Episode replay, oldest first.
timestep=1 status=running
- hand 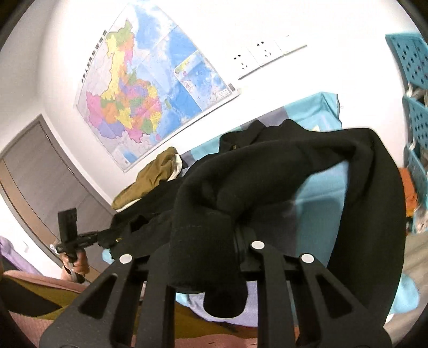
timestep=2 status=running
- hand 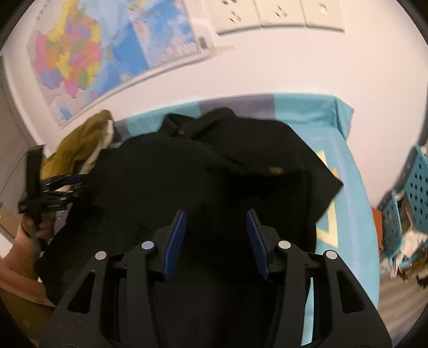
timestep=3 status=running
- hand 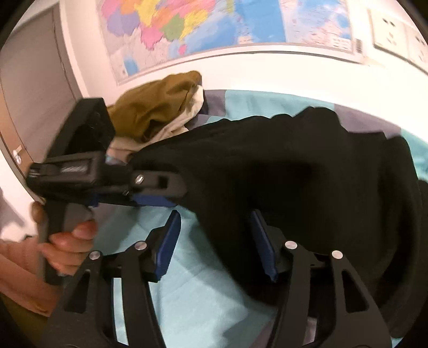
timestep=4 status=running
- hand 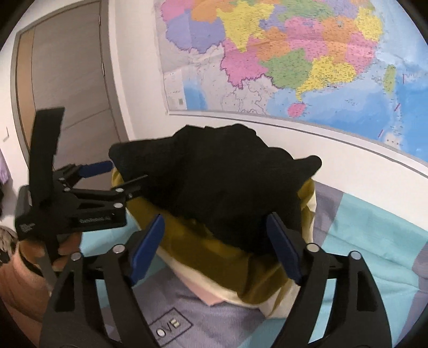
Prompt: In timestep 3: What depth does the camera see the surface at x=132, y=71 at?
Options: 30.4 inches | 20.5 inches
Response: 20.5 inches

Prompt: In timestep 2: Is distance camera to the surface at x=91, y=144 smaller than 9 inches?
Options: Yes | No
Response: No

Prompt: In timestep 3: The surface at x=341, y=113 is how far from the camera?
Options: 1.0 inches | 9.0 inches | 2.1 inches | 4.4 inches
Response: 9.0 inches

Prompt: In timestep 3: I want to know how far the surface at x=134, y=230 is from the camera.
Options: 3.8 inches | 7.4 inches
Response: 7.4 inches

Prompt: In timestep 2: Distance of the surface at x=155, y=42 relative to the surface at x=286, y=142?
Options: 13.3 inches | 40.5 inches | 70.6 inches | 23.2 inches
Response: 13.3 inches

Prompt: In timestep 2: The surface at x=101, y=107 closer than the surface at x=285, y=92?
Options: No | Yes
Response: No

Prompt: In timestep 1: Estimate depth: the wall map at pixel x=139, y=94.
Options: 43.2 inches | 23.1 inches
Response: 23.1 inches

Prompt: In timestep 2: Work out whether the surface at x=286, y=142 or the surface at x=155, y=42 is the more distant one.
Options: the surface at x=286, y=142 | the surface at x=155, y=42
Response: the surface at x=155, y=42

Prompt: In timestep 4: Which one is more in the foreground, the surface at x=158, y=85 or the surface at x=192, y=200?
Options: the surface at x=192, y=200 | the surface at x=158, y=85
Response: the surface at x=192, y=200

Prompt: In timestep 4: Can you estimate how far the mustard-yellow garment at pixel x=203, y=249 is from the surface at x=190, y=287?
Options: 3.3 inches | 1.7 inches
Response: 3.3 inches

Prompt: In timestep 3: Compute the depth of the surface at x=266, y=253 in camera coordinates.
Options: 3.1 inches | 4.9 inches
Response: 3.1 inches

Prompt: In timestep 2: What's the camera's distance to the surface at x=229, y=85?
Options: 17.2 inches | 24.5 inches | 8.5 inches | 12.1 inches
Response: 12.1 inches

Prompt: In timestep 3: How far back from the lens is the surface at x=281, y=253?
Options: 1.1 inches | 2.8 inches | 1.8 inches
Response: 2.8 inches

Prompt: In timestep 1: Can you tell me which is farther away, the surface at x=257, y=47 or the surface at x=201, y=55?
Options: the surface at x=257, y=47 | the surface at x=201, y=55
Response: the surface at x=201, y=55

